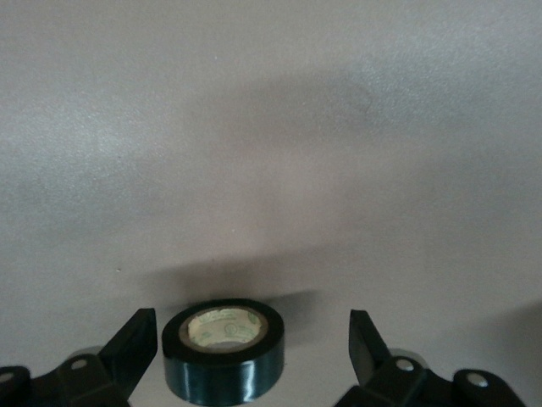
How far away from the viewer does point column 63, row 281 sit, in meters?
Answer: about 0.15 meters
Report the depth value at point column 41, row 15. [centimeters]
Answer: about 13 centimeters
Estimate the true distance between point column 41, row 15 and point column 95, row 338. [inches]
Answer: about 6 inches
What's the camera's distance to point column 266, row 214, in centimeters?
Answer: about 15 centimeters
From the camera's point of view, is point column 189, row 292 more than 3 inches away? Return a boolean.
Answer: true
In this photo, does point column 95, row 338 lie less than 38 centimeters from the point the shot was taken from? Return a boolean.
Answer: true
